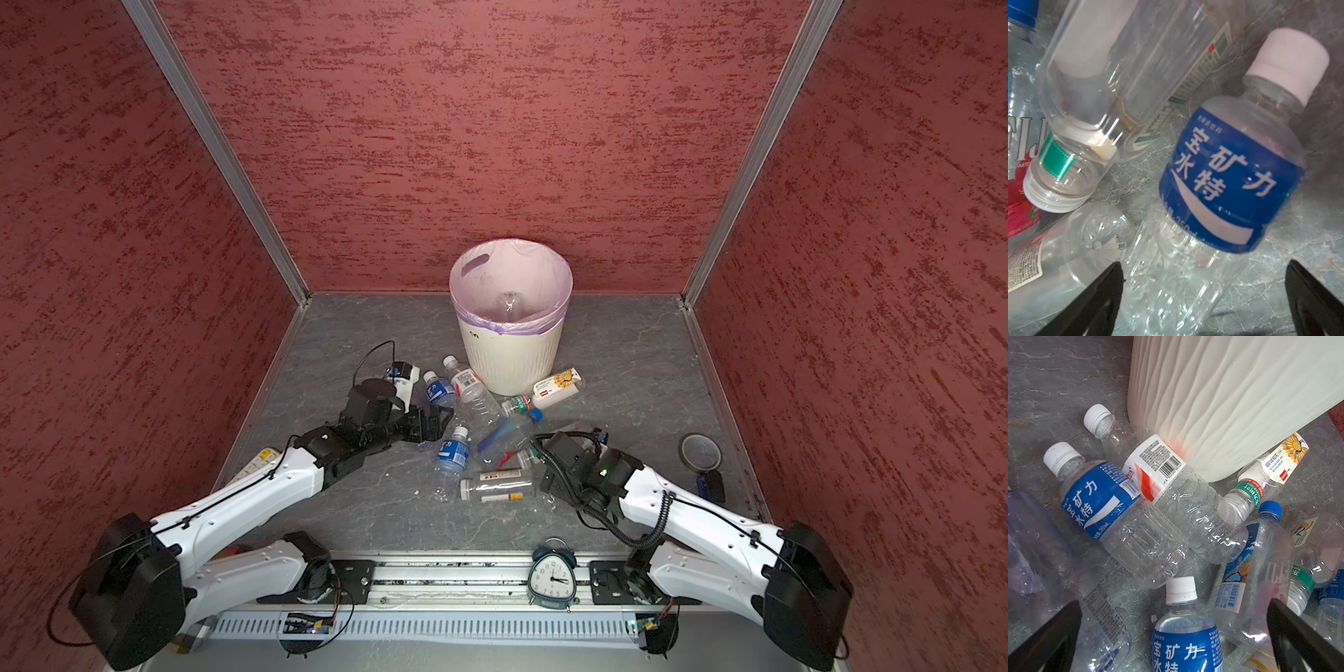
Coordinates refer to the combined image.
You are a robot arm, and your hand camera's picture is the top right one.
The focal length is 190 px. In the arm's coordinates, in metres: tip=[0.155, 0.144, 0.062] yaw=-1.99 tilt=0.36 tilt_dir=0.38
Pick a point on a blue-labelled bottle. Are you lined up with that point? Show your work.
Blue-labelled bottle: pixel (1227, 180)
Going straight down, the gripper lands at: (1218, 217)
Offset right in the picture ≈ 0.013 m
Offset up in the picture ≈ 0.046 m
Picture right, in the arm's axes = (cos(yaw), sin(yaw)) = (cos(-1.99), sin(-1.99)) = (-0.407, -0.913)
Picture up, in the arm's axes = (-sin(yaw), cos(yaw)) = (0.913, -0.407)
Move = offset right × picture right + offset up × picture up = 0.013 × (-0.407, -0.913) + 0.046 × (0.913, -0.407) = (0.037, -0.031) m
Target = tip + move = (0.155, 0.144) + (0.037, -0.031) = (0.192, 0.113) m
Length of the move = √(0.037² + (-0.031)²) = 0.048 m
Lined up (within 0.02 m)? 0.048 ≥ 0.02, so no
